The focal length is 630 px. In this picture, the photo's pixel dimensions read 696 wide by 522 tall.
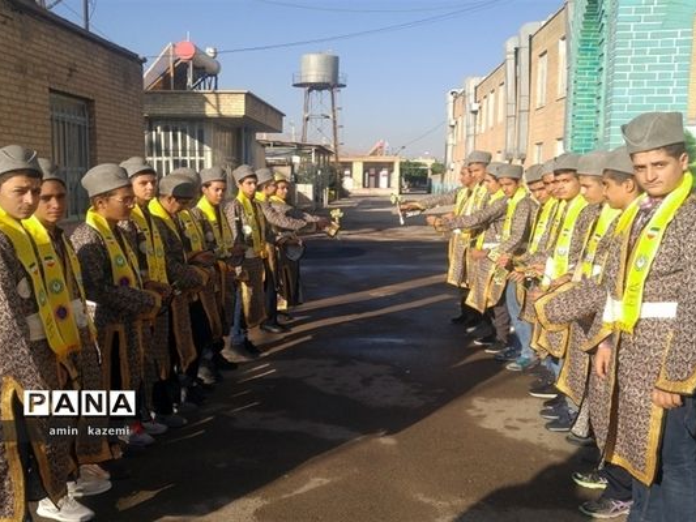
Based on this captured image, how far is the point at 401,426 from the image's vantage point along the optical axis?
4.75 meters

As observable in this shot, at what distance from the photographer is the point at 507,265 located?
6.02 meters

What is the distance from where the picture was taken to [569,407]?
15.5 feet

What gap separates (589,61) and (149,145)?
31.1ft

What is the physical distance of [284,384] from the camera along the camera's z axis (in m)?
5.71

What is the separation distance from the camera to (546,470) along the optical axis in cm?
404

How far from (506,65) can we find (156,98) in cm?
1329

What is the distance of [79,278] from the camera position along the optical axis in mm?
3291

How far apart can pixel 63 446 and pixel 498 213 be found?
183 inches

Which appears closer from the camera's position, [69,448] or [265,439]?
[69,448]

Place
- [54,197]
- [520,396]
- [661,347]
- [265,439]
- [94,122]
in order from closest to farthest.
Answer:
[661,347] → [54,197] → [265,439] → [520,396] → [94,122]

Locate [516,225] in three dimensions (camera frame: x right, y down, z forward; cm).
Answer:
(161, -34, 603)

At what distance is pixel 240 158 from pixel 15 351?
15036 mm

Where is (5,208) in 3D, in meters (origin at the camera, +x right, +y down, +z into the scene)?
(-1.55, -0.24, 2.85)

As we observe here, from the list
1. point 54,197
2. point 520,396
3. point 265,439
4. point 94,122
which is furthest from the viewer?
point 94,122

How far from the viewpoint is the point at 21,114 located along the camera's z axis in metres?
6.74

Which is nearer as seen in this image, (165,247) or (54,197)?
(54,197)

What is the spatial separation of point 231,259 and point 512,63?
18.2 metres

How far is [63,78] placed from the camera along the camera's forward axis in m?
7.67

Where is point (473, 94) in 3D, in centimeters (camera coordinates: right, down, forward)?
(629, -836, 3170)

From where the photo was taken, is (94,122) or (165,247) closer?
(165,247)

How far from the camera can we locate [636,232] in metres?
2.91

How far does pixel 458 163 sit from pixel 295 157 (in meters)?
10.8
